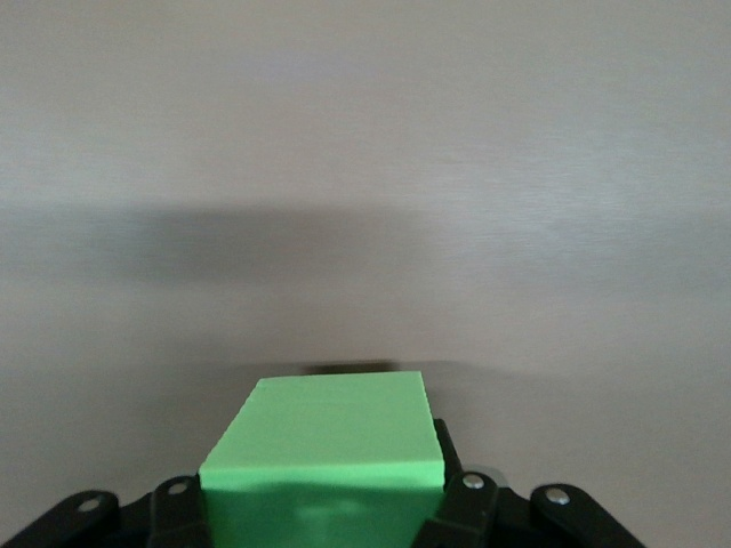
Estimate the distance between the camera and the green block near (326,451). Give it in cm. Round it.
=> 11
Estimate the distance between the camera and the spot at (176,185). Give it in cm. Round it.
=> 18
Estimate the distance between the camera and the spot at (533,484). Give it in cm. Round it.
=> 19
Estimate the distance between the camera and the spot at (238,163). Give it in cm. Round it.
=> 18
Estimate the distance between the camera and the spot at (294,283). Give it in cm. Round it.
=> 18
Estimate the distance between the camera and the spot at (39,188). Give it in cm. Round it.
=> 18
